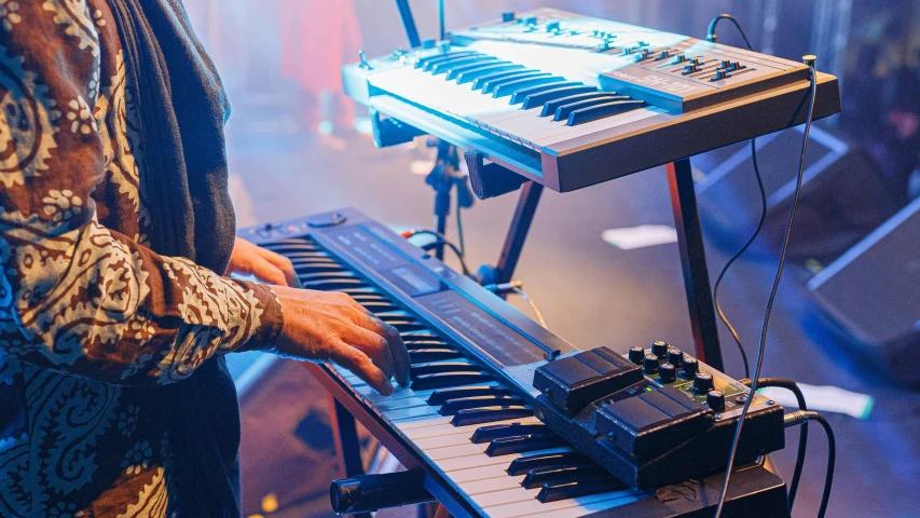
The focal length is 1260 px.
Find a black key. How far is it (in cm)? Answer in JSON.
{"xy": [578, 488], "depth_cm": 110.2}
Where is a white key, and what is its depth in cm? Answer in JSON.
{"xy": [489, 460], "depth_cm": 114.9}
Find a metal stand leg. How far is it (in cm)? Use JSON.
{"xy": [695, 262], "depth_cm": 141.6}
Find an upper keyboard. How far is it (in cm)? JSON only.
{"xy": [580, 95], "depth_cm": 128.5}
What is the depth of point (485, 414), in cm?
121.9
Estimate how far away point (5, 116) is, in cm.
98.7
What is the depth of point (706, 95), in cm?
124.5
